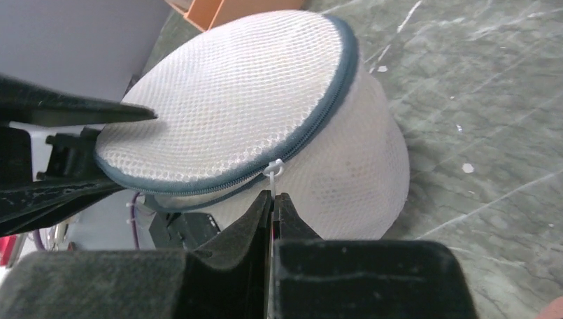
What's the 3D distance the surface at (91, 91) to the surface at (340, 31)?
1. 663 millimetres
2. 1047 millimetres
1
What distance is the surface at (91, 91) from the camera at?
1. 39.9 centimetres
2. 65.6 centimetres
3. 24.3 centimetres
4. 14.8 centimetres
2
